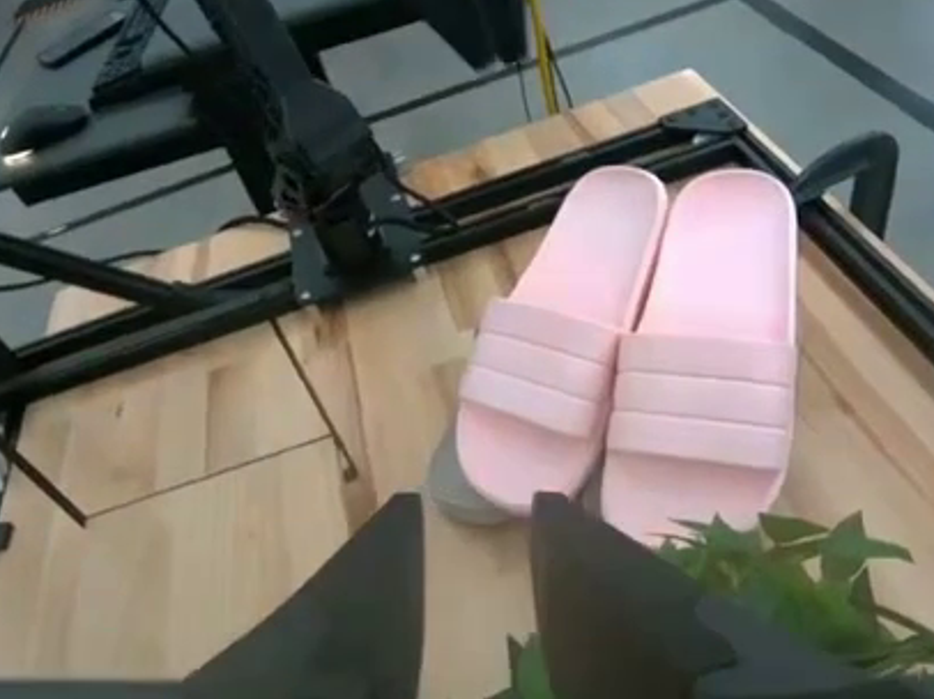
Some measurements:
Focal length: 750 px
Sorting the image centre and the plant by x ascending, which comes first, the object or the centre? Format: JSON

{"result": "the centre"}

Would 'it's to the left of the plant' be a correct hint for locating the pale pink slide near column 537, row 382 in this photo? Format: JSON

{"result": "yes"}

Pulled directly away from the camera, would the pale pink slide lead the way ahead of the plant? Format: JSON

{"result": "yes"}

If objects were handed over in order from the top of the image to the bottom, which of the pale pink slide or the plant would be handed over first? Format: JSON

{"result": "the pale pink slide"}

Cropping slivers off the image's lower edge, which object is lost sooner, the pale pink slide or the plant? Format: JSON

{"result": "the plant"}

